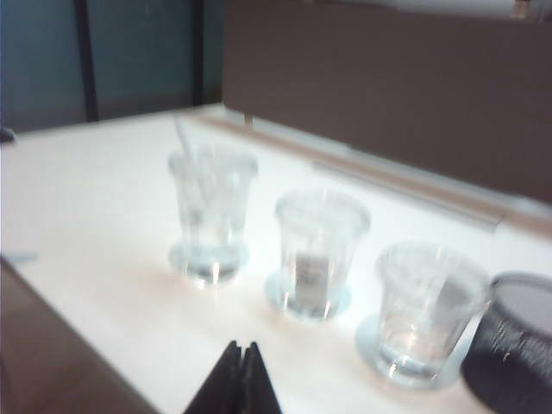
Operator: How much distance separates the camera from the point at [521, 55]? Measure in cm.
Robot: 65.9 cm
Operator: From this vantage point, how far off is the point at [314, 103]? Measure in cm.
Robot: 94.5 cm
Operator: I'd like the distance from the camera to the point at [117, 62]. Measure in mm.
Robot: 3051 mm
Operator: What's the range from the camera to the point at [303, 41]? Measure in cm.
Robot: 91.0 cm
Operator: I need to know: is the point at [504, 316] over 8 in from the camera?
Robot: Yep
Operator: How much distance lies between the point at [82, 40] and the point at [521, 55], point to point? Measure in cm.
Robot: 292.5 cm
